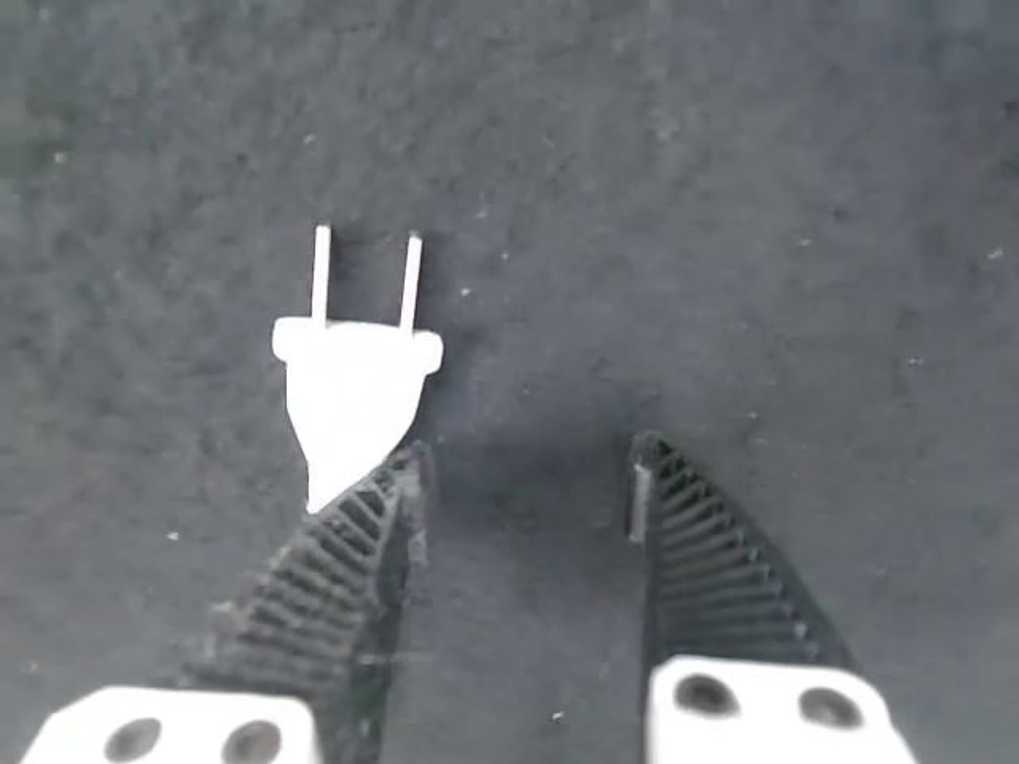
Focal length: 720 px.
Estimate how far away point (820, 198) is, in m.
0.109
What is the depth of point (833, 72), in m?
0.102
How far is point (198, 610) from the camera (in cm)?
13.1
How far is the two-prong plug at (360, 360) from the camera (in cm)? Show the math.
Real size ≈ 2.4 cm
Edge pixels: (286, 376), (442, 343)
Size in pixels = √((442 − 286)² + (376 − 343)²) = 159 px
Distance from the camera = focal length × real size ÷ size in pixels = 720 × 2.4 ÷ 159 = 10.9 cm
